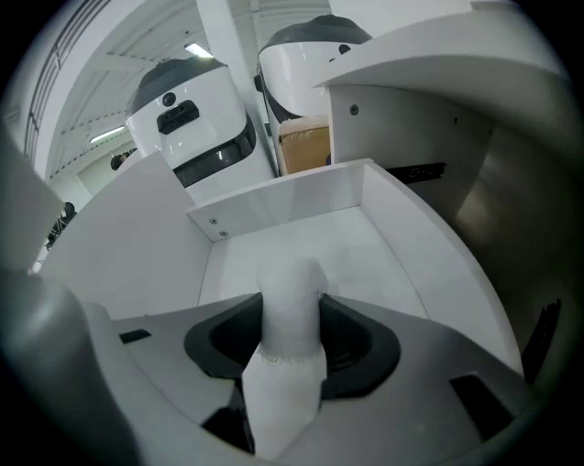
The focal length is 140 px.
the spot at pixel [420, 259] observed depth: 111 millimeters
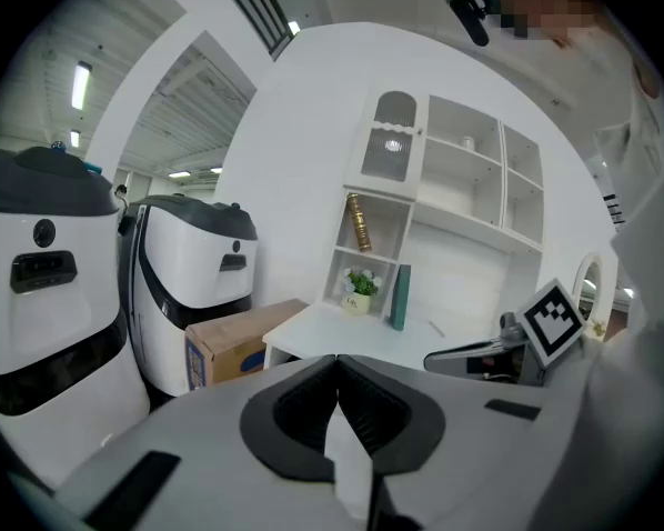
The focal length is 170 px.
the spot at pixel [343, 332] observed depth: 482 millimeters
